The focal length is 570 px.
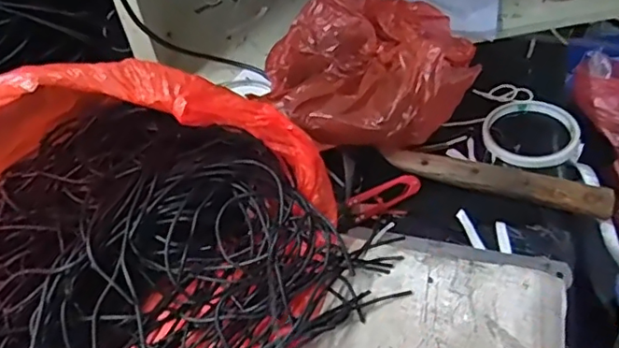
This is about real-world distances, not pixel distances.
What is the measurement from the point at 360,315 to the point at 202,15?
0.491m

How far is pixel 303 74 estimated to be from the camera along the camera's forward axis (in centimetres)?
61.1

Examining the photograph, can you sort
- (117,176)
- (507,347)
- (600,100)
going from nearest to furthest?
(507,347) → (117,176) → (600,100)

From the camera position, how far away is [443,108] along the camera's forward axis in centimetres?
47.8

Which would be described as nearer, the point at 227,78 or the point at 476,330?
the point at 476,330

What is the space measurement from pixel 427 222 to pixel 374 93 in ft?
0.392

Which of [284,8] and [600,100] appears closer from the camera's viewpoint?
[600,100]

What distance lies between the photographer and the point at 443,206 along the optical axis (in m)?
0.485

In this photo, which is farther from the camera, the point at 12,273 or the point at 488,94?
the point at 488,94

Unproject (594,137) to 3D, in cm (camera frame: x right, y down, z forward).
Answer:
(33.4, -4.3, 65.8)

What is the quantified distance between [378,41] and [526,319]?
31.8 centimetres

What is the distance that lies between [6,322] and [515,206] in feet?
1.288

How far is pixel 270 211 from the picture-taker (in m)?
0.436

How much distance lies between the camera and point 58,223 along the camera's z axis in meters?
0.402

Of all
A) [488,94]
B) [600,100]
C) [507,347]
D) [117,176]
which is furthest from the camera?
[600,100]

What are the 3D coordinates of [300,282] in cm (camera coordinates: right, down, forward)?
(-0.6, 7.8, 40.8)

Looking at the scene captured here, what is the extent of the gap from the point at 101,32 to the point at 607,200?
1.620ft

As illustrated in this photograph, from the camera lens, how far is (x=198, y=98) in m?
0.379

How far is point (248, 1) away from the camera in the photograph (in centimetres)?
76.4

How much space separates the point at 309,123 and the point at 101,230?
0.188 meters

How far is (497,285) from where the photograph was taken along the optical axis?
404 mm

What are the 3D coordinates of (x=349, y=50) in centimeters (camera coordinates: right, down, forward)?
(4.2, -12.7, 58.7)

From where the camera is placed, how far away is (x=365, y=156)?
19.94 inches
